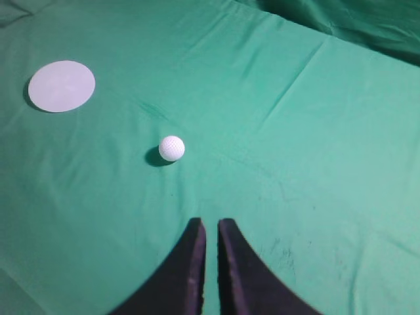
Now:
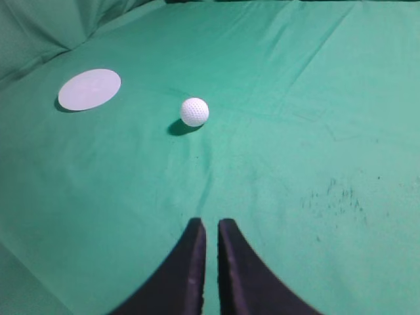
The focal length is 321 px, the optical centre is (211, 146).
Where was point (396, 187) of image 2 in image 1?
[320, 252]
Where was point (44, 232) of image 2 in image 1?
[34, 254]
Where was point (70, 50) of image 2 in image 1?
[32, 14]
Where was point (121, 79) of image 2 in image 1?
[94, 78]
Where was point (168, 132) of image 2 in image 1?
[145, 160]
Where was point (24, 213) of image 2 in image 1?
[12, 231]
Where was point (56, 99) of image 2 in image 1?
[25, 90]
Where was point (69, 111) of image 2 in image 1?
[42, 110]
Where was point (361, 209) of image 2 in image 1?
[293, 268]
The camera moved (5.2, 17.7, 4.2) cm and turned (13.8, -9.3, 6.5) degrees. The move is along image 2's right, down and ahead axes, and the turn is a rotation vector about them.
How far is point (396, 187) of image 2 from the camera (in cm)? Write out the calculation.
In image 1: (320, 252)
Lens distortion: small
With the camera's turn undone = (320, 252) rotated by (-13.8, 9.3, -6.5) degrees = (419, 341)
Disparity in y = 341 - 187 = 154 px
Pixels from centre = 341 - 146 = 195 px
Depth = (focal length * move down - pixels from centre * move ahead) / disparity = (321 * 17.7 - 195 * 4.2) / 154 = (5681.7 - 819) / 154 = 4862.7 / 154 = 31.6 cm
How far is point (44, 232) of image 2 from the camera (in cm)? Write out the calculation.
In image 1: (34, 254)
Lens distortion: small
With the camera's turn undone = (34, 254) rotated by (-13.8, 9.3, -6.5) degrees = (98, 356)
Disparity in y = 356 - 232 = 124 px
Pixels from centre = 356 - 146 = 210 px
Depth = (focal length * move down - pixels from centre * move ahead) / disparity = (321 * 17.7 - 210 * 4.2) / 124 = (5681.7 - 882) / 124 = 4799.7 / 124 = 38.7 cm
